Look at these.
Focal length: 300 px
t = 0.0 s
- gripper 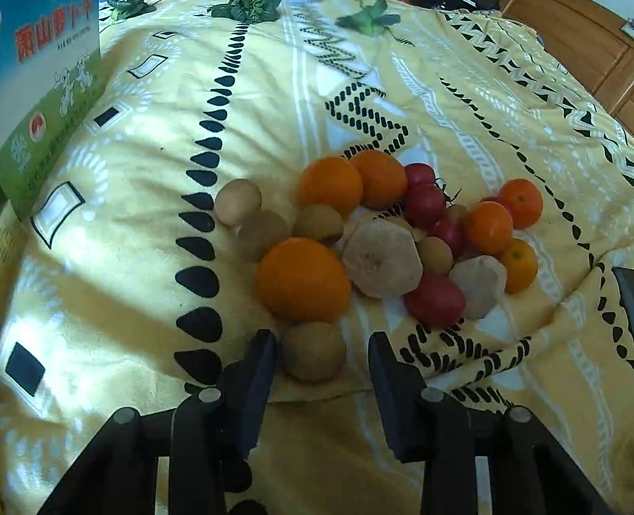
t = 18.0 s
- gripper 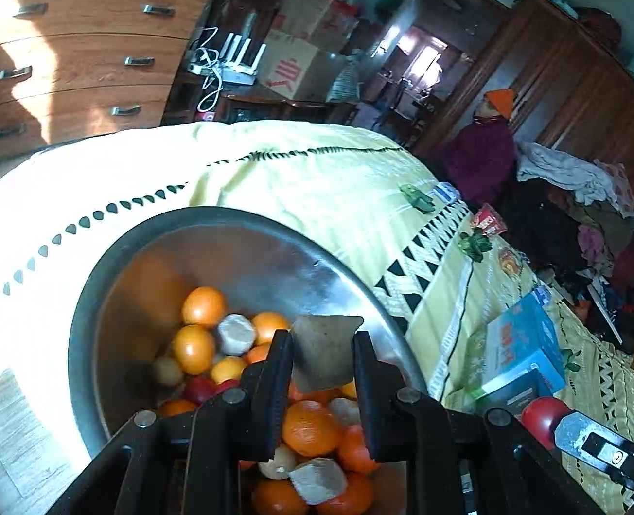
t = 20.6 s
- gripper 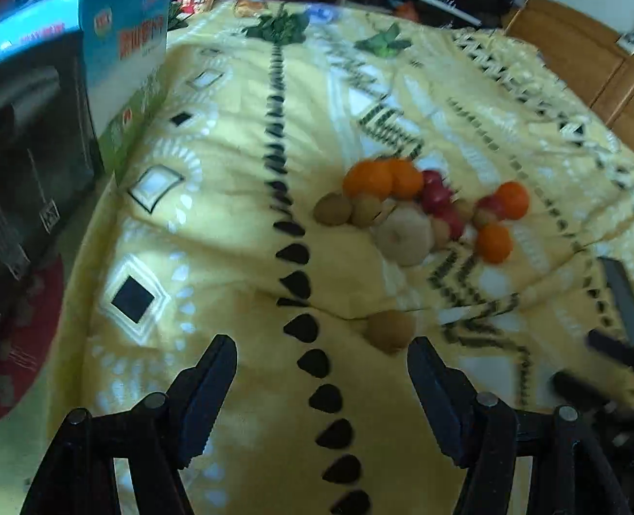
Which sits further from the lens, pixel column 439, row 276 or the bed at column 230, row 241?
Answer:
Pixel column 439, row 276
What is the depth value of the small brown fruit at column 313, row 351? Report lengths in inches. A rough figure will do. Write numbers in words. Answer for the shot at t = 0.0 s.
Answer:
Four inches
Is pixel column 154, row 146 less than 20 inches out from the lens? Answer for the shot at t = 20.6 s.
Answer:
Yes
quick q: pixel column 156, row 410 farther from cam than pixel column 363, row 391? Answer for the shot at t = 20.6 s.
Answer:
No
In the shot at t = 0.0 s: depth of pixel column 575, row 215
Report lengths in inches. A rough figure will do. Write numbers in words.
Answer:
Nine inches
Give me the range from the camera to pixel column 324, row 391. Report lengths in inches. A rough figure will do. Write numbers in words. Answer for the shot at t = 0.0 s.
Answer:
Four inches
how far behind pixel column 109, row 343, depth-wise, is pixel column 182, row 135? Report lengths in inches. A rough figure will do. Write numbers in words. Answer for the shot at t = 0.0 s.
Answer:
Three inches
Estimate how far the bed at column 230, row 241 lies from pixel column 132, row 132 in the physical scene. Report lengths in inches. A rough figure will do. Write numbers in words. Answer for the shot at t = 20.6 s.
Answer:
Six inches
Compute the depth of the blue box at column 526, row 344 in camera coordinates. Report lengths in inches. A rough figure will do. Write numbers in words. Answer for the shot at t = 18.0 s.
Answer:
Twelve inches
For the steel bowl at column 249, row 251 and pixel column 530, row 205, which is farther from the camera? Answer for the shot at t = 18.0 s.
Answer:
Pixel column 530, row 205
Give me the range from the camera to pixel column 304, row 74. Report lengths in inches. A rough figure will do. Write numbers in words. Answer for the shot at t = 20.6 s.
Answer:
Thirteen inches
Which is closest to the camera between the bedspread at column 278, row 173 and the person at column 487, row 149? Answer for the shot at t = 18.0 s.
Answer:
The bedspread
